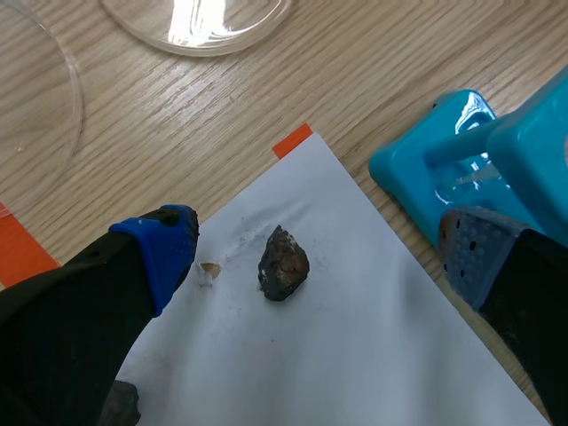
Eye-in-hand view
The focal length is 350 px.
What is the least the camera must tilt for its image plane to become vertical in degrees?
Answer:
82
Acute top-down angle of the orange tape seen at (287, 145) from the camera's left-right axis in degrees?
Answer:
38
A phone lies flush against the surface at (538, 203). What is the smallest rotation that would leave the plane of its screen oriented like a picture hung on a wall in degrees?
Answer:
5
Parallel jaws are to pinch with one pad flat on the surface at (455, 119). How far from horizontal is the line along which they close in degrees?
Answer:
88
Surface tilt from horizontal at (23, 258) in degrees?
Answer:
0
